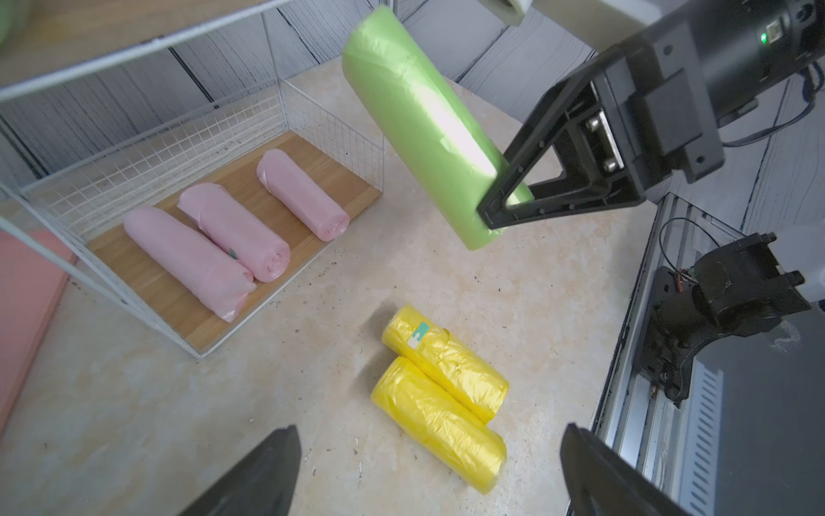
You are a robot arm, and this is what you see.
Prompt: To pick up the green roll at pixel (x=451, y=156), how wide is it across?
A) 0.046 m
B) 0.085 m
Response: A) 0.046 m

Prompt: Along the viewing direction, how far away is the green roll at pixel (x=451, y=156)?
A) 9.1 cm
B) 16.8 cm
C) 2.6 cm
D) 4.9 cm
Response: B) 16.8 cm

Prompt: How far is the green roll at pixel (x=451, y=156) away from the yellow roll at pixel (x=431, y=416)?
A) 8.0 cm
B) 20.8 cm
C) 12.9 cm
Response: B) 20.8 cm

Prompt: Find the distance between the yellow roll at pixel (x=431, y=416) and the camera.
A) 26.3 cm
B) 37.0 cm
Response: A) 26.3 cm

